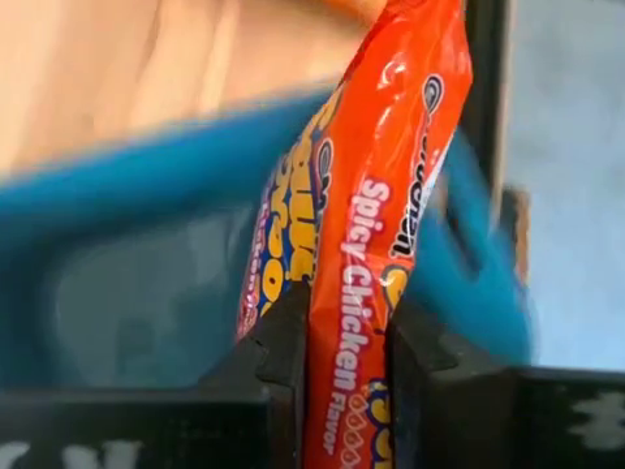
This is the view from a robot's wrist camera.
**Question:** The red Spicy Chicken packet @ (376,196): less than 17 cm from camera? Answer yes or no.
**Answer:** Yes

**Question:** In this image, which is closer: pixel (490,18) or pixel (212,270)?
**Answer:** pixel (212,270)

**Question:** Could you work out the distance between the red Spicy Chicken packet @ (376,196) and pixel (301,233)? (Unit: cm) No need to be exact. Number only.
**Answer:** 3

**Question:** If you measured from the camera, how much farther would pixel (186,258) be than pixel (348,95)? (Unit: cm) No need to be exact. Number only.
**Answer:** 12

